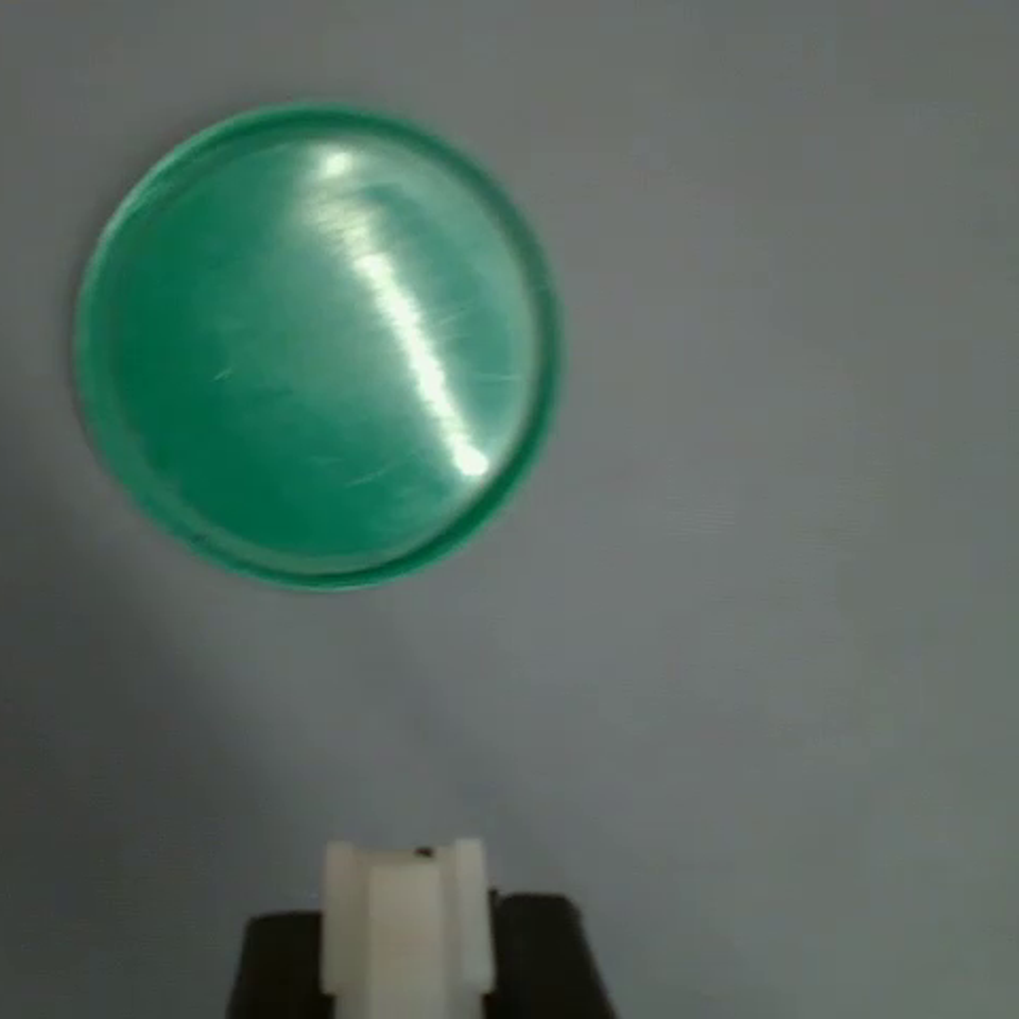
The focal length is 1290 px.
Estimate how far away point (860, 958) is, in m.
0.262
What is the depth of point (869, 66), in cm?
24.8
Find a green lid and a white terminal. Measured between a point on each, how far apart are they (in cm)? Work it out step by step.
Green lid: at (313, 347), depth ≈ 24.1 cm
White terminal: at (408, 918), depth ≈ 10.6 cm
Offset across the image ≈ 6.5 cm
Depth offset = 24.1 - 10.6 = 13.5 cm
Distance = √(offset across the image² + depth offset²) = √(6.5² + 13.5²) = 15.0 cm
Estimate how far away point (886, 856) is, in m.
0.261
